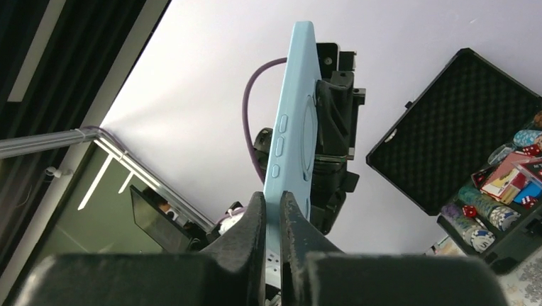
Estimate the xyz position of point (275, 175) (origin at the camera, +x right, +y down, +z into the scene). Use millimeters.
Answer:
(2, 12, 159)

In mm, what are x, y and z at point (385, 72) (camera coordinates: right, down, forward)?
(277, -195, 740)

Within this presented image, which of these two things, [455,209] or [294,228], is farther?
[455,209]

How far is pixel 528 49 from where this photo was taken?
26.05 inches

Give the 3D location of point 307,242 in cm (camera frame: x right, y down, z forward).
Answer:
(1.0, 2.5, 8.3)

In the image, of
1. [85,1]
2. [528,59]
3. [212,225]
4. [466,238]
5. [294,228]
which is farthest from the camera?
[85,1]

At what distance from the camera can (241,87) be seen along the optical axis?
2.730ft

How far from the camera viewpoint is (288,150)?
16.6 centimetres

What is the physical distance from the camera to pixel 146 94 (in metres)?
0.901

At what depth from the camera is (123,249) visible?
2.986 metres

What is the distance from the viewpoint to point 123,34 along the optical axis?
241.6 cm

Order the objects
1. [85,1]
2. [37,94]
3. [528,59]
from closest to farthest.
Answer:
[528,59] → [85,1] → [37,94]

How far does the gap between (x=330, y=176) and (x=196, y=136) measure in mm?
611

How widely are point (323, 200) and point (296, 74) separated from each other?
236mm

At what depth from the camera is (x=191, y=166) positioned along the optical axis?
0.913 m

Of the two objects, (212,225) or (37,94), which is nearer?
(212,225)

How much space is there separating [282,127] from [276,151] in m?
0.015

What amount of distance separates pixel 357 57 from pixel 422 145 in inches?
10.25

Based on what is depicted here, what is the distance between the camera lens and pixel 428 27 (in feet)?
2.296

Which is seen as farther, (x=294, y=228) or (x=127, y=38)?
(x=127, y=38)

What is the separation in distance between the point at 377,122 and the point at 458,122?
178mm

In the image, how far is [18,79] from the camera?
6.421 ft

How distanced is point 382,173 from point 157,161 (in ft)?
2.125
